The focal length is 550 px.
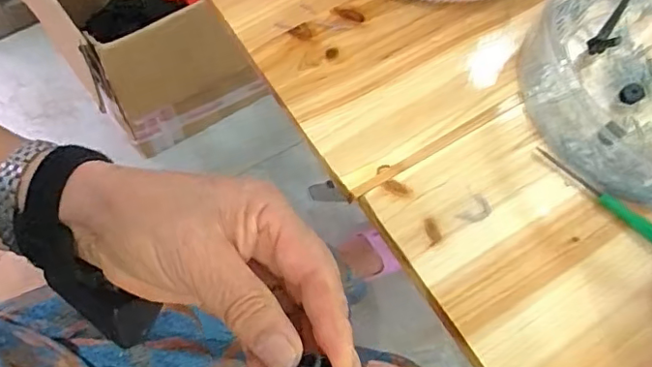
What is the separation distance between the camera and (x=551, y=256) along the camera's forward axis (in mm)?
356

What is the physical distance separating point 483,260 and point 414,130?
101mm

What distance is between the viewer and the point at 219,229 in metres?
0.22

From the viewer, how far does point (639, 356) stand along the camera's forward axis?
13.16 inches

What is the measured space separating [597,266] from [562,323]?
0.04 meters

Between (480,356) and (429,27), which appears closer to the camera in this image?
(480,356)

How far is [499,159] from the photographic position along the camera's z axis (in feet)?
1.25

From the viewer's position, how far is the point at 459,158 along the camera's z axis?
0.38 meters

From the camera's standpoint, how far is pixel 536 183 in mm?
376

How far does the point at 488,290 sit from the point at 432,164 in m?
0.09

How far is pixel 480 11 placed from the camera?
43.8cm

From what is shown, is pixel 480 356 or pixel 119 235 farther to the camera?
pixel 480 356

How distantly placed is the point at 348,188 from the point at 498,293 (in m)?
0.11

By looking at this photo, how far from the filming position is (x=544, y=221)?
366 mm

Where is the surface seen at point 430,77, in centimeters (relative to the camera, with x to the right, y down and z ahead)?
(7.6, -7.7, 41.0)

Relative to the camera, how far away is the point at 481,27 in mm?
433

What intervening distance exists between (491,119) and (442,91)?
4.0 cm

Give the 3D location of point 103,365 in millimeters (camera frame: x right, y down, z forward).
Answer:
(-178, 146, 423)

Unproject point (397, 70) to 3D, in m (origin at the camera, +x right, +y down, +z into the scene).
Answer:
(0.052, -0.083, 0.411)

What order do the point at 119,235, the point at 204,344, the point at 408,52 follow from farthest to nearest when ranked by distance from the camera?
the point at 204,344 > the point at 408,52 > the point at 119,235

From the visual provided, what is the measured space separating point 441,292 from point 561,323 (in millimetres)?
73

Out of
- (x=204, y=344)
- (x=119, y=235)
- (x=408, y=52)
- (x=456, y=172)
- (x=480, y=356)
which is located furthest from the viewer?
(x=204, y=344)
